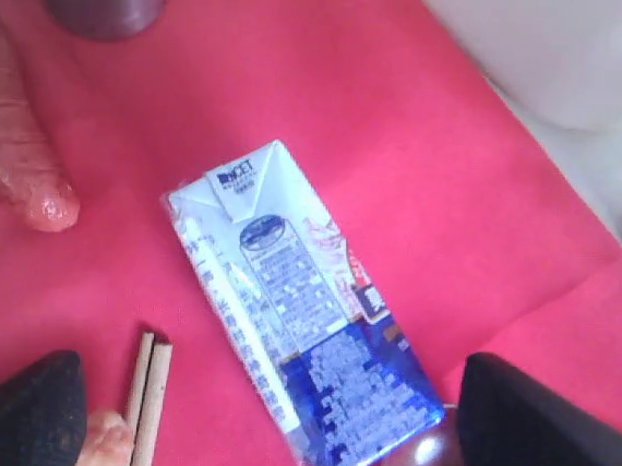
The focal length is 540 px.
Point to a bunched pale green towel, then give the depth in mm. can't see any bunched pale green towel
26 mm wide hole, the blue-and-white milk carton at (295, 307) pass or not no
